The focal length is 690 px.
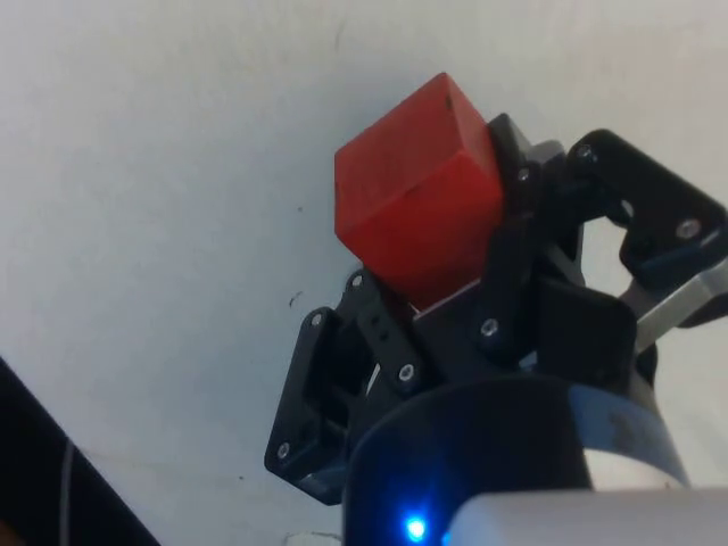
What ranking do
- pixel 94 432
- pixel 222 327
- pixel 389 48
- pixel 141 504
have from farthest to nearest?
pixel 141 504 → pixel 94 432 → pixel 222 327 → pixel 389 48

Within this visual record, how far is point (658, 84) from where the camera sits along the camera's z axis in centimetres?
33.2

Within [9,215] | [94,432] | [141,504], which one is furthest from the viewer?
[141,504]

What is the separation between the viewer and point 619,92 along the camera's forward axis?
1.101ft

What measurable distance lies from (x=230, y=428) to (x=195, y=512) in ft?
0.447

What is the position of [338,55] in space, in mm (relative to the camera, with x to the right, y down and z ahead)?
(-13, -111, 334)

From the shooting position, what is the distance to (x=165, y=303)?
0.454m

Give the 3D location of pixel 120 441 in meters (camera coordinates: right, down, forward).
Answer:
(-0.199, 0.127, 0.563)

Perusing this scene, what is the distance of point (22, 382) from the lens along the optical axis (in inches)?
20.65

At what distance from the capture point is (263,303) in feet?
1.467

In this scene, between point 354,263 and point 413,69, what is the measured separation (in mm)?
126

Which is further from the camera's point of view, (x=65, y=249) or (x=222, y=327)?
(x=222, y=327)

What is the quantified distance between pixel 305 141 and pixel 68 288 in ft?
0.651

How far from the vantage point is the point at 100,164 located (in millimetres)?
387

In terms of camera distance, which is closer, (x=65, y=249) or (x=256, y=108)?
(x=256, y=108)

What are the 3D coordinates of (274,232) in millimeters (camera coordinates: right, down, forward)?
(-54, -31, 408)

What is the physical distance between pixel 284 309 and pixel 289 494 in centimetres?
21.7

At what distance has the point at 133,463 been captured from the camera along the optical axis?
1.910 feet

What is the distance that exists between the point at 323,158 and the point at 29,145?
0.162m

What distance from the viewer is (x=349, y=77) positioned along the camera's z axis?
34.1 cm

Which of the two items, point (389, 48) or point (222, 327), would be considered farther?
point (222, 327)

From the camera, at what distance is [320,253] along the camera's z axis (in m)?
0.415

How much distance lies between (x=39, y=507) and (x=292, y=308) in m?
0.418
